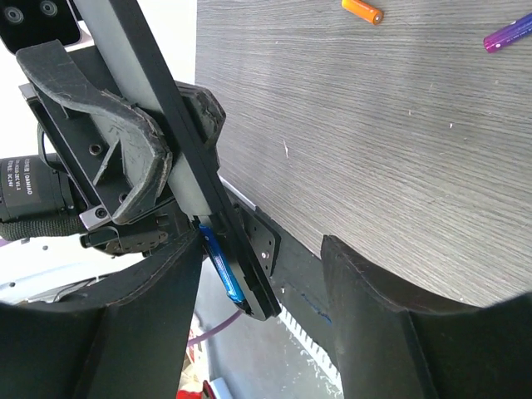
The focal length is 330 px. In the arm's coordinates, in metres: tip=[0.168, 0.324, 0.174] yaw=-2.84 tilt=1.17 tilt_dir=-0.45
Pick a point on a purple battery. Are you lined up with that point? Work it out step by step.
Purple battery: at (518, 29)
Going straight down, the gripper lands at: (261, 238)
Offset right in the picture ≈ 0.027 m
Offset up in the picture ≈ 0.105 m
Picture right, in the arm's axes = (cos(yaw), sin(yaw)) = (cos(-2.84), sin(-2.84)) = (-0.955, -0.297)
Picture up, in the arm's axes = (-sin(yaw), cos(yaw)) = (0.297, -0.955)
Move = offset right · picture right + offset up · picture up = 0.027 · (-0.955, -0.297) + 0.105 · (0.297, -0.955) = (0.005, -0.108) m
Goal = tip + move = (0.168, 0.324) + (0.005, -0.108) = (0.173, 0.216) m
Length of the move = √(0.005² + (-0.108)²) = 0.108 m
Lined up (within 0.02 m)? 0.108 ≥ 0.02, so no
